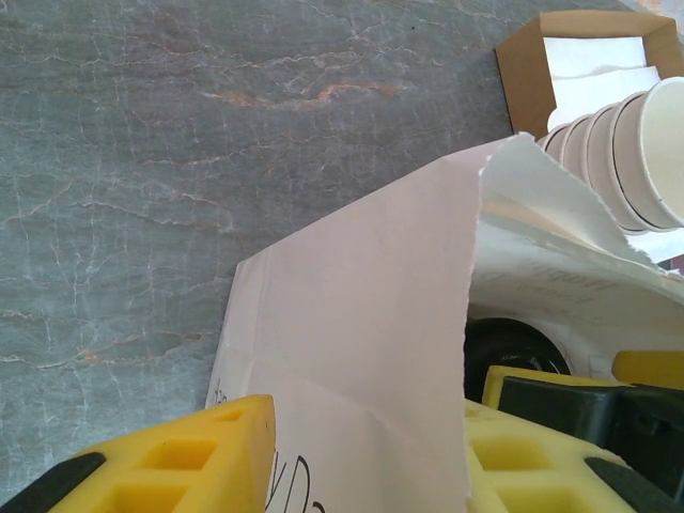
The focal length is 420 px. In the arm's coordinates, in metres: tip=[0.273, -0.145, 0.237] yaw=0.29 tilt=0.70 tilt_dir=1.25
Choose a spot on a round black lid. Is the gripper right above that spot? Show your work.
Round black lid: pixel (512, 346)
Spot straight below the gripper: (342, 413)
Offset right in the image: about 0.136 m
Offset up in the image: about 0.000 m
Image right, in the arm's axes = (cos(yaw), sin(yaw)) = (cos(0.29), sin(0.29)) = (0.958, 0.286)
Image up, in the arm's axes = (-sin(yaw), cos(yaw)) = (-0.286, 0.958)
Move = offset right * image right + offset up * image up = 0.136 * (0.958, 0.286) + 0.000 * (-0.286, 0.958) = (0.130, 0.039) m
Target = tip + move = (0.273, -0.145) + (0.130, 0.039) = (0.403, -0.106) m
Distance to move = sqrt(0.130^2 + 0.039^2) = 0.136 m
Lined up (within 0.02 m)? 0.136 >= 0.02, so no
